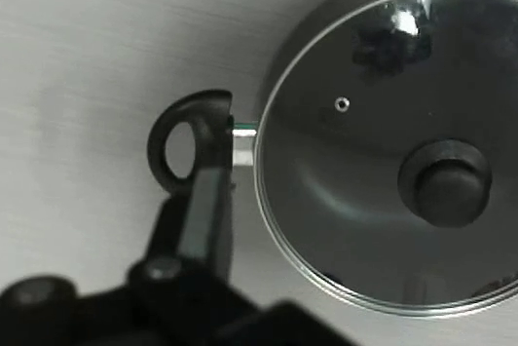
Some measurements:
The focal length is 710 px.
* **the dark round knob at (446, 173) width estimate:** 59 mm
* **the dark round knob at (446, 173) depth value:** 460 mm
